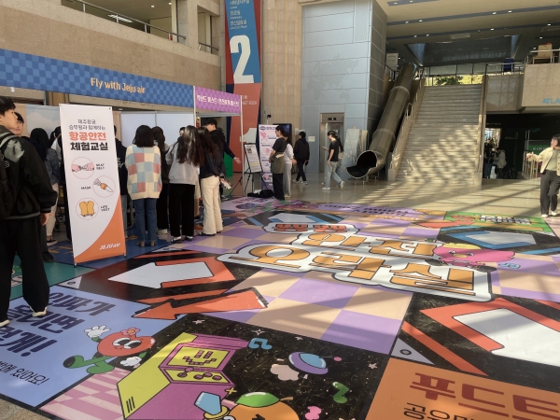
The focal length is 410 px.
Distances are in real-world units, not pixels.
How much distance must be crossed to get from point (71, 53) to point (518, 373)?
11050 mm

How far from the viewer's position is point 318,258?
499cm

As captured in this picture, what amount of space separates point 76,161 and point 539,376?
4.57 m

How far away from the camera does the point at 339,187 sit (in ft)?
39.0

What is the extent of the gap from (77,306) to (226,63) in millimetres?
13929

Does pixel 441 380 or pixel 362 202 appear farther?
pixel 362 202

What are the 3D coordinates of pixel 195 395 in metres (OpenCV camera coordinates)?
(-0.47, 1.04, 2.30)

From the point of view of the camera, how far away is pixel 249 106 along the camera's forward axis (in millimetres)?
15625

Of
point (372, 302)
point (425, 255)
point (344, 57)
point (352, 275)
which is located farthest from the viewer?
point (344, 57)

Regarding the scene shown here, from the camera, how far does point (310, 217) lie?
741 cm

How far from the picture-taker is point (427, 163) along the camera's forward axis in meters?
14.2

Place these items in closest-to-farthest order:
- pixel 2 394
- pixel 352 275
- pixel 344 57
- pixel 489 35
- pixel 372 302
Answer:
pixel 2 394 < pixel 372 302 < pixel 352 275 < pixel 344 57 < pixel 489 35

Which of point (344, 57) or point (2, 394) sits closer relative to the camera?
point (2, 394)

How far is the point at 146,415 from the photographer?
2.13 m

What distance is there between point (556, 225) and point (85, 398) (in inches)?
293

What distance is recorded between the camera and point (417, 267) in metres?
4.64

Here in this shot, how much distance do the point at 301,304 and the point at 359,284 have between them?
81 cm

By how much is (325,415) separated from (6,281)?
255 cm

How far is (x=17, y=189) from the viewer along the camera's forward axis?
2.96 meters

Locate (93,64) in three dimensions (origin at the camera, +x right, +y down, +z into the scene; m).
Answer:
(-4.82, -3.75, 10.62)

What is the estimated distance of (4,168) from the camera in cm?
287

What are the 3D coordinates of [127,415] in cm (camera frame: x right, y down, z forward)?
(-79, 107, 213)
